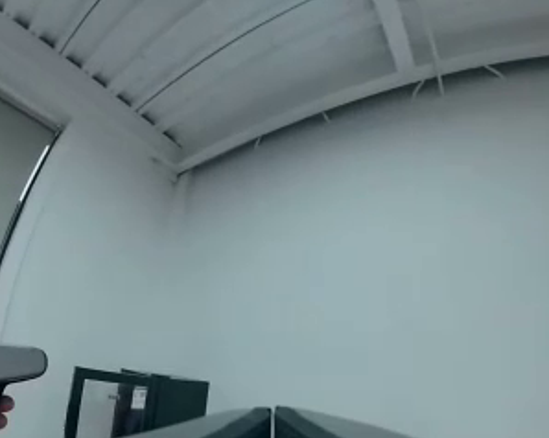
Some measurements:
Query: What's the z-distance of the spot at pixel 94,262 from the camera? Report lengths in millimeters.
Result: 1570 millimeters
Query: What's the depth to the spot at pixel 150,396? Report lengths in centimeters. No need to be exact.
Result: 99 centimeters
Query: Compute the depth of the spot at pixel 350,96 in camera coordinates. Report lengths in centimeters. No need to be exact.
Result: 159 centimeters
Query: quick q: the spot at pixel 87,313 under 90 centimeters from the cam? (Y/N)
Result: N
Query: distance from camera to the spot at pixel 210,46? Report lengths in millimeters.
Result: 1568 millimeters
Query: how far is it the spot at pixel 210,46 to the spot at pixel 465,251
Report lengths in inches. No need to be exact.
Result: 67 inches
